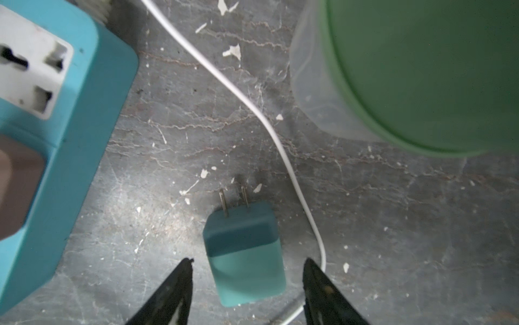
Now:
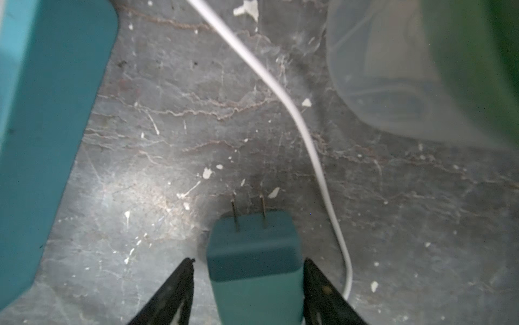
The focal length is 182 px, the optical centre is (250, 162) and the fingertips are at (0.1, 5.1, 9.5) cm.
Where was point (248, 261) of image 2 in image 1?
[236, 238]
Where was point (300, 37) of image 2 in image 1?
[272, 70]
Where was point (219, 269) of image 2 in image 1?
[214, 245]
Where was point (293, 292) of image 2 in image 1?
[274, 259]
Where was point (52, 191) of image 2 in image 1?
[80, 190]
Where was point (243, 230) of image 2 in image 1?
[232, 216]
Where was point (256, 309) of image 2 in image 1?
[244, 279]
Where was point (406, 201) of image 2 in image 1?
[364, 192]
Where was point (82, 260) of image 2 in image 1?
[98, 251]
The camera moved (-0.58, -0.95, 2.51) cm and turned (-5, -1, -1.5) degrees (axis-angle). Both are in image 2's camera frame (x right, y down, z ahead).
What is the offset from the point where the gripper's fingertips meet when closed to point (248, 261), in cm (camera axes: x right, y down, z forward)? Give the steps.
Match in image 1: (236, 238)
Lens distortion: small
With the camera's turn undone = (236, 238) rotated by (5, 1, 1.5) degrees = (238, 220)
Shift in y = 220 − 261 = -41 px
Pixels from centre = 220 − 162 = 58 px
Depth = (focal length × move down − pixels from centre × move ahead) / shift = (182 × (-0.95) − 58 × 2.51) / (-41) = (-172.9 − 145.58) / (-41) = -318.48 / (-41) = 7.8 cm
Right of the camera ≈ -0.1 cm
Down from the camera ≈ 3.9 cm
From the fingertips = (right, down, depth) − fingertips = (-0.1, 3.9, 7.8) − (0.1, 5.1, 9.5) = (-0.2, -1.2, -1.7) cm
Between the fingers? maybe
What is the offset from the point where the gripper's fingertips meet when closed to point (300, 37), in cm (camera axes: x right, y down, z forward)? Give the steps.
Match in image 1: (272, 70)
Lens distortion: small
With the camera's turn undone = (272, 70) rotated by (5, 1, 1.5) degrees = (279, 50)
Shift in x = 279 − 300 = -21 px
Pixels from centre = 279 − 250 = 29 px
Depth = (focal length × move right − pixels from centre × move ahead) / shift = (182 × (-0.58) − 29 × 2.51) / (-21) = (-105.56 − 72.79) / (-21) = -178.35 / (-21) = 8.5 cm
Right of the camera ≈ 2.4 cm
Down from the camera ≈ -5.5 cm
From the fingertips = (right, down, depth) − fingertips = (2.4, -5.5, 8.5) − (0.1, 5.1, 9.5) = (2.3, -10.6, -1.0) cm
Between the fingers? no
